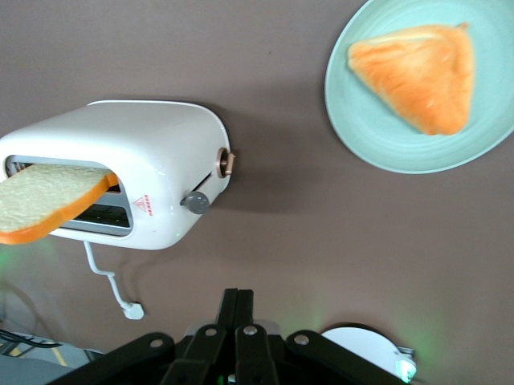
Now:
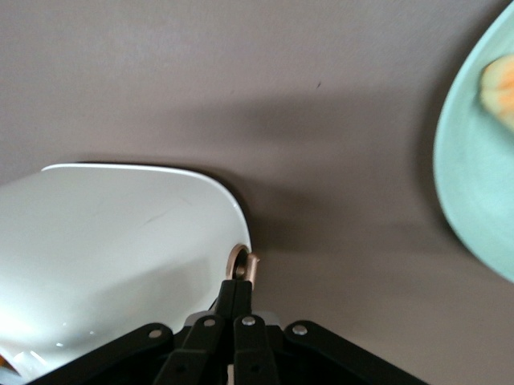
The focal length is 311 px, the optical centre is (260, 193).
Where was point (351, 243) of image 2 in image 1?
[289, 149]
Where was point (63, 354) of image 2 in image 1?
[148, 171]
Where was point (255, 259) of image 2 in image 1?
[232, 156]
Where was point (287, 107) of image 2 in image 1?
[251, 65]
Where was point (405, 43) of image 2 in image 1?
[313, 32]
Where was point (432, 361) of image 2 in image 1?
[337, 223]
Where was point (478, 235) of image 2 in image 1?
[350, 137]
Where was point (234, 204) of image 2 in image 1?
[220, 125]
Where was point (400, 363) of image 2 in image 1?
[319, 228]
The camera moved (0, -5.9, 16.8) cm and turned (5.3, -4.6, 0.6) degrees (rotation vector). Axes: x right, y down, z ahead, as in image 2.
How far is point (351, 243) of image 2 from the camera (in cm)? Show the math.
Same point in image 1: (289, 149)
Lens distortion: small
With the camera's turn undone = (289, 149) rotated by (-5.3, 4.6, -0.6) degrees = (314, 177)
Shift in y = 177 − 243 = -66 px
Pixels from centre = 177 − 193 = -16 px
Depth = (focal length × move down − pixels from centre × move ahead) ÷ shift = (311 × (-5.9) − (-16) × 16.8) ÷ (-66) = (-1834.9 − (-268.8)) ÷ (-66) = -1566.1 ÷ (-66) = 23.7 cm
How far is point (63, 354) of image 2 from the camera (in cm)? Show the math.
Same point in image 1: (148, 171)
Lens distortion: small
With the camera's turn undone = (148, 171) rotated by (-5.3, 4.6, -0.6) degrees = (176, 201)
Shift in y = 201 − 354 = -153 px
Pixels from centre = 201 − 193 = 8 px
Depth = (focal length × move down − pixels from centre × move ahead) ÷ shift = (311 × (-5.9) − 8 × 16.8) ÷ (-153) = (-1834.9 − 134.4) ÷ (-153) = -1969.3 ÷ (-153) = 12.9 cm
